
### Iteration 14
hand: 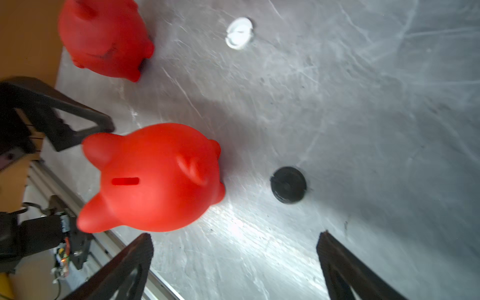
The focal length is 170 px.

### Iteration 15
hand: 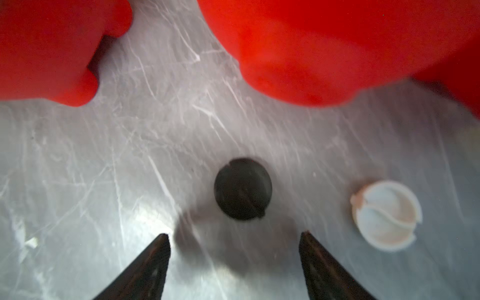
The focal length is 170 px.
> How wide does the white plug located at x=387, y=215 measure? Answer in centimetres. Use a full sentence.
The white plug located at x=387, y=215 measures 3.6 centimeters across.
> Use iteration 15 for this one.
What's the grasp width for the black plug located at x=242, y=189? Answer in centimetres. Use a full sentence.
The physical width of the black plug located at x=242, y=189 comes out to 3.4 centimeters.
